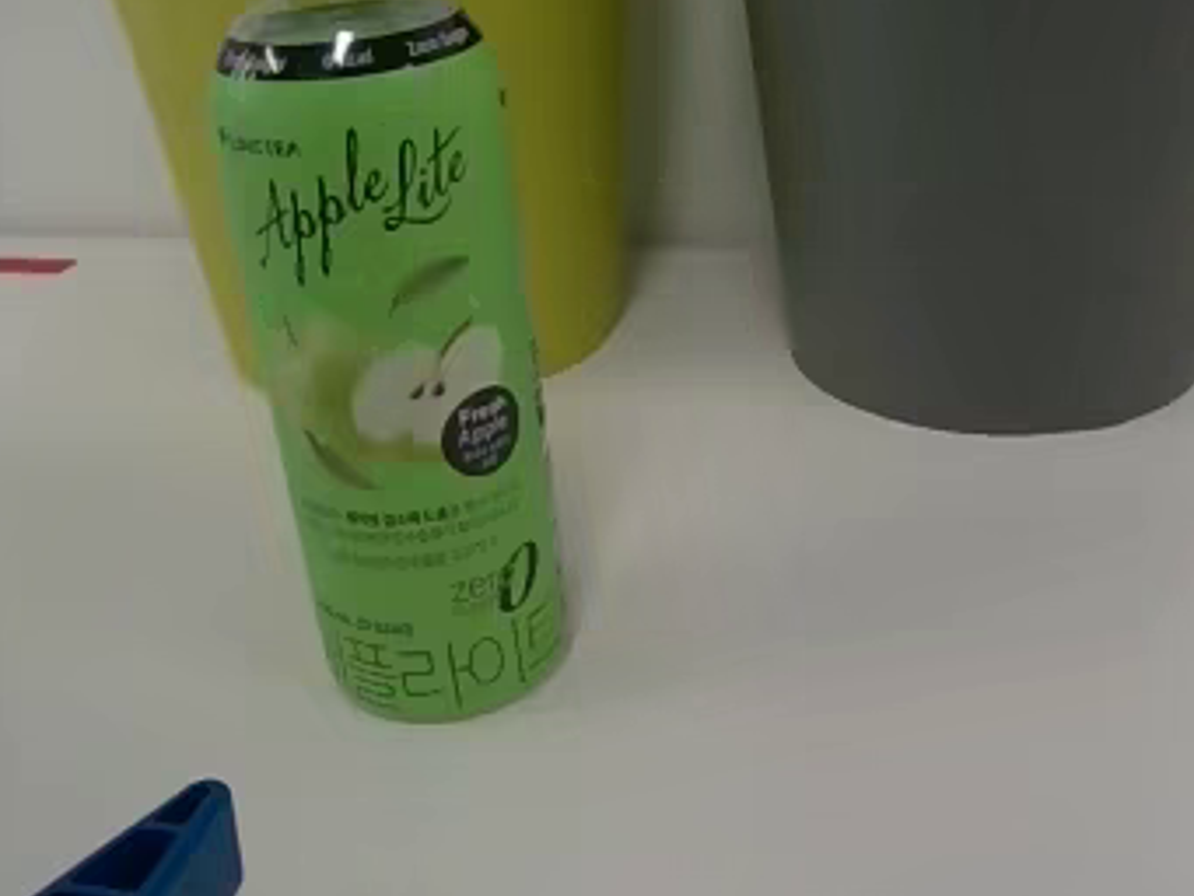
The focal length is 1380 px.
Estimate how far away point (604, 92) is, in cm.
49.9
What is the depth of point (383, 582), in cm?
31.9
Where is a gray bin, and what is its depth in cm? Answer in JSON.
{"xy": [1013, 29], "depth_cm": 39.2}
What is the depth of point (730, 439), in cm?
46.8
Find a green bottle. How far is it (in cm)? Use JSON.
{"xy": [362, 152], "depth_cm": 27.2}
